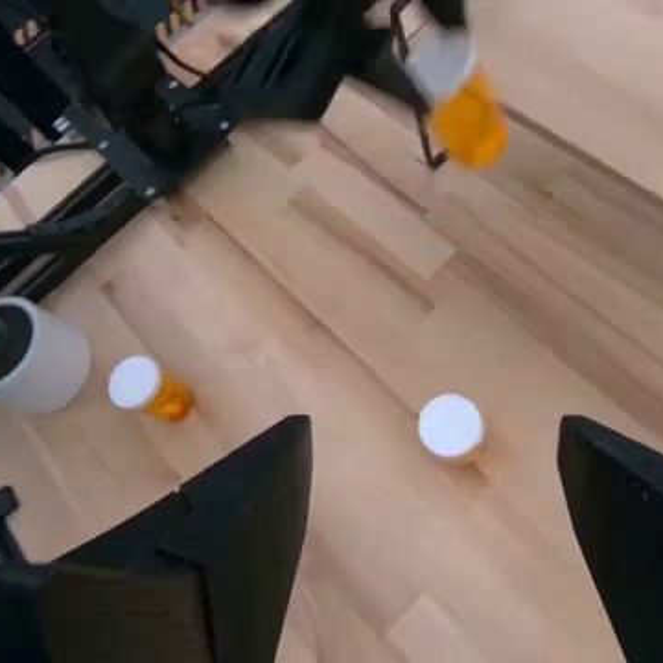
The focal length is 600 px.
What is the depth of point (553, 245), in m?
0.530
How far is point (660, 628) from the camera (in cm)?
7.5
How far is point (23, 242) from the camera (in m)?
0.587
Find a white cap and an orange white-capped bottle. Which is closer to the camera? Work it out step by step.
White cap: at (135, 380), depth ≈ 48.9 cm
Orange white-capped bottle: at (446, 70), depth ≈ 31.2 cm
Comparison: 31.2 < 48.9
Closer: orange white-capped bottle
